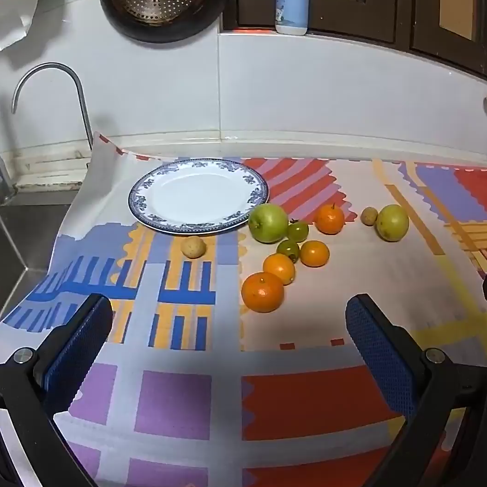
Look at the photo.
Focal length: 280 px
Operator: How much is the width of the green apple at 268,223? (Unit: meters) Use a full sentence.
Robot: The green apple at 268,223 measures 0.05 m across.
Operator: I need to know which of the patterned cloth at 182,399 and the stalked orange at 329,218 is farther from the camera. Use a full sentence.
Robot: Comparing the patterned cloth at 182,399 with the stalked orange at 329,218, the object at greater depth is the stalked orange.
Operator: how far away is the plate at 197,197 from the camera in this shot
(Unit: meters) Use a full sentence.
Robot: Measured from the camera, the plate at 197,197 is 0.44 m away.
Operator: Say which is more distant from the camera: the large orange at 263,292 or the small brown fruit at 369,216. Use a full sentence.
Robot: In this photo, of the large orange at 263,292 and the small brown fruit at 369,216, the more distant one is the small brown fruit.
